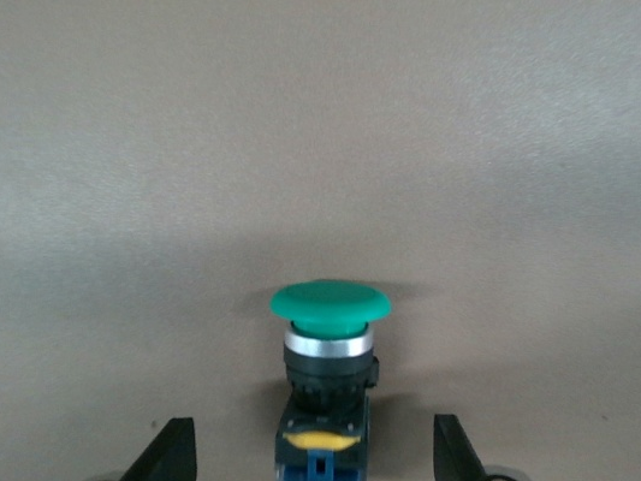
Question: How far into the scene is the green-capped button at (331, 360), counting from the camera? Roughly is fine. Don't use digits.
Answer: Fourteen centimetres.

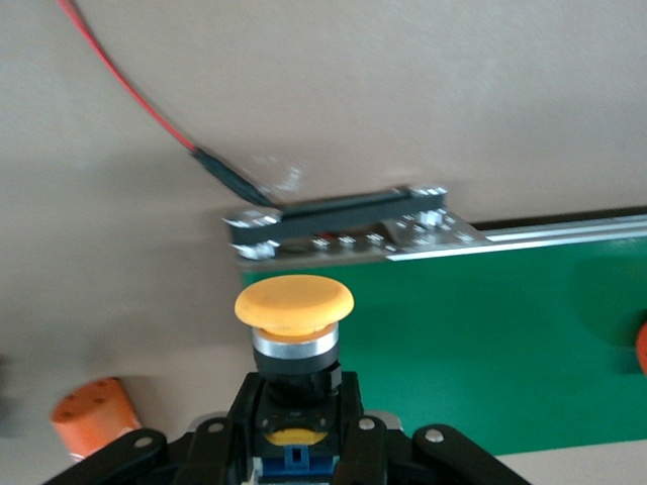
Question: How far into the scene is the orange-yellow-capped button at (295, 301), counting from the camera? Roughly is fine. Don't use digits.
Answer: Thirteen centimetres.

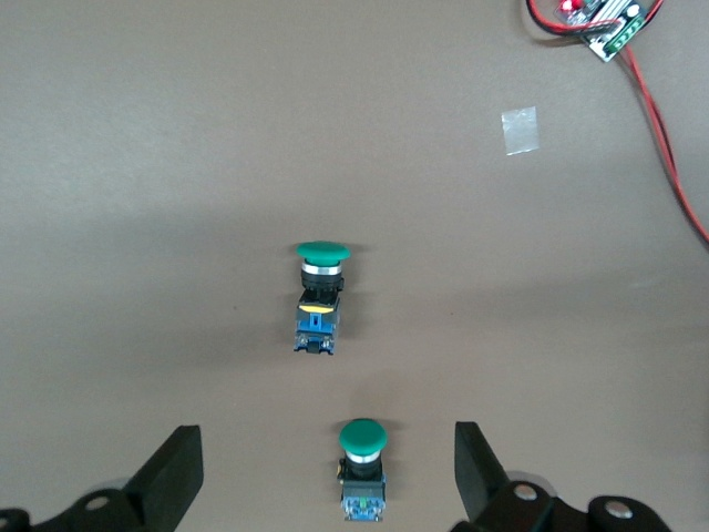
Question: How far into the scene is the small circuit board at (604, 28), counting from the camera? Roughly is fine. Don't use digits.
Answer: Twenty-eight centimetres.

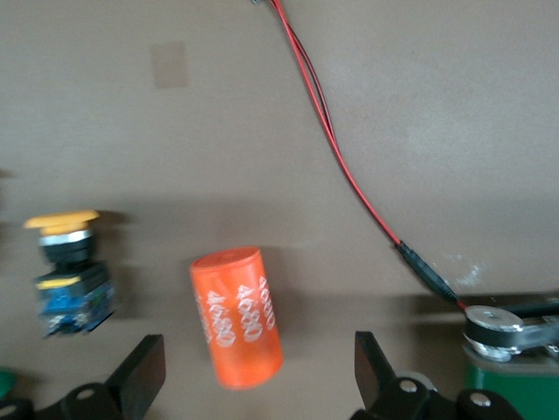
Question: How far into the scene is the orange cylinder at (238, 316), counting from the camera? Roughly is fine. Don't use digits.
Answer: Twenty-one centimetres.

